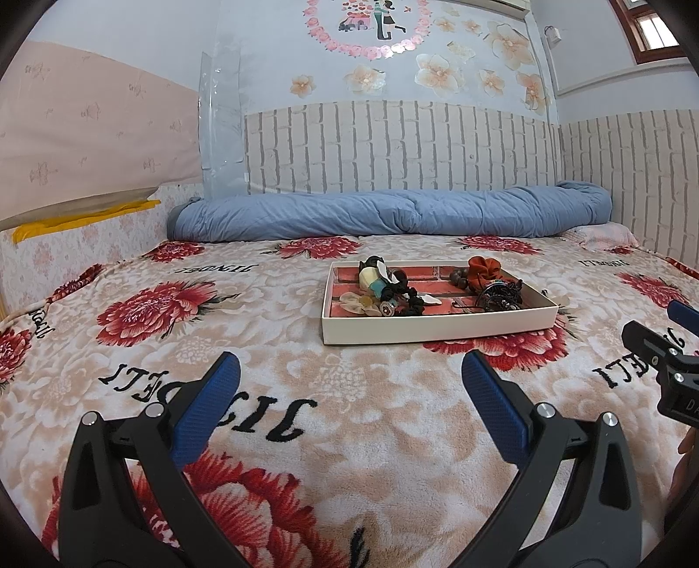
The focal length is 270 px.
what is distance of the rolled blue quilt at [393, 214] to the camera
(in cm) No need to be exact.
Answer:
roughly 91cm
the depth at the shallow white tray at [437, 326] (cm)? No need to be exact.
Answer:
roughly 30cm
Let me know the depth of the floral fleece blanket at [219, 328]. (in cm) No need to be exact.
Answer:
roughly 35cm
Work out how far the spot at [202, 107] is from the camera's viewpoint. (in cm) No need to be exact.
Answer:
roughly 108cm
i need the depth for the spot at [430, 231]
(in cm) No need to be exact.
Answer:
roughly 91cm
